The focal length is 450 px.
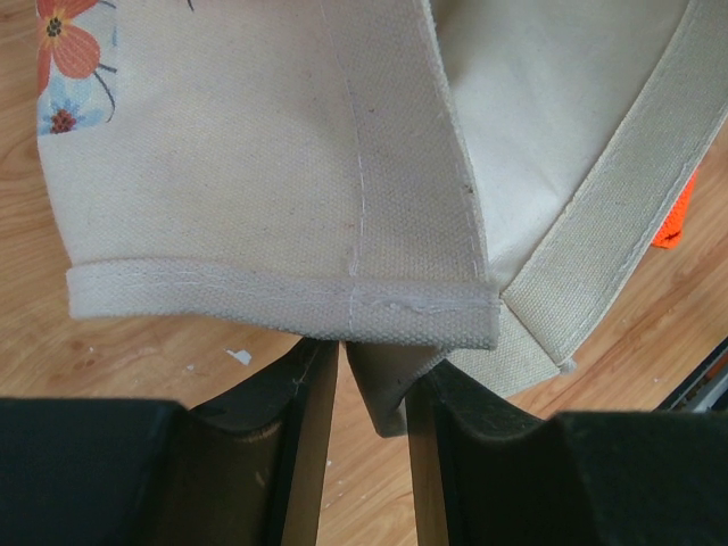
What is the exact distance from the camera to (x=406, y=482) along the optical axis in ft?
0.943

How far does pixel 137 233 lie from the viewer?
0.342ft

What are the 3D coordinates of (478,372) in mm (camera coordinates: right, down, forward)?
(45, 40, 187)

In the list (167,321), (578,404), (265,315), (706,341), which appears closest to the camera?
(265,315)

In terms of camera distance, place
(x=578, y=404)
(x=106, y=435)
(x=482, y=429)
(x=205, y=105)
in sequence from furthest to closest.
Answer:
(x=578, y=404), (x=205, y=105), (x=482, y=429), (x=106, y=435)

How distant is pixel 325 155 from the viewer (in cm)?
11.0

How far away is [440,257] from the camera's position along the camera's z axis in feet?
0.316

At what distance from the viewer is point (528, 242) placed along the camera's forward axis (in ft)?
0.713

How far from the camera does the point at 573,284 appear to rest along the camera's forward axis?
0.690 ft

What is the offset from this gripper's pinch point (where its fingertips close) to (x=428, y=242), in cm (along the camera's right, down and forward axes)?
(1.3, -2.6, -5.1)

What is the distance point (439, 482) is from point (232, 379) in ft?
0.692

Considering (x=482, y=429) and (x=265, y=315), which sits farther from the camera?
(x=265, y=315)

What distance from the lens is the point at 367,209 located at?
0.104 m

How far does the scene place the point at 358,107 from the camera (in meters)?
0.109

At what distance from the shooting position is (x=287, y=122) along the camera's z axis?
114mm

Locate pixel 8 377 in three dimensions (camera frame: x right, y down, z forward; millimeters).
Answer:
(-185, 51, 224)

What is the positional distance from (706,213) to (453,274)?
397 millimetres

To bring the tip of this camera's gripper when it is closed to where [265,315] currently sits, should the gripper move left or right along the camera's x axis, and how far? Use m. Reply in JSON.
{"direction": "left", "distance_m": 0.022}

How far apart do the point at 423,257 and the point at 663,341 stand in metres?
0.350

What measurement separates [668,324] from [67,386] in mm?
424

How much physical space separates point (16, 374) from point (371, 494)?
8.24 inches

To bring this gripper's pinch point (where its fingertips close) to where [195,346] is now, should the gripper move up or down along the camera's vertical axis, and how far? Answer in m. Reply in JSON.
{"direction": "down", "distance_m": 0.021}

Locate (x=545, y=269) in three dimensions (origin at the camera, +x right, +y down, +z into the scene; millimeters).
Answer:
(83, -4, 212)

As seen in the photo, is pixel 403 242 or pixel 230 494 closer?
pixel 230 494

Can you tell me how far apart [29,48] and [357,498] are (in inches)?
12.36

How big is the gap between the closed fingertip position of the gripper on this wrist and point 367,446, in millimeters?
158
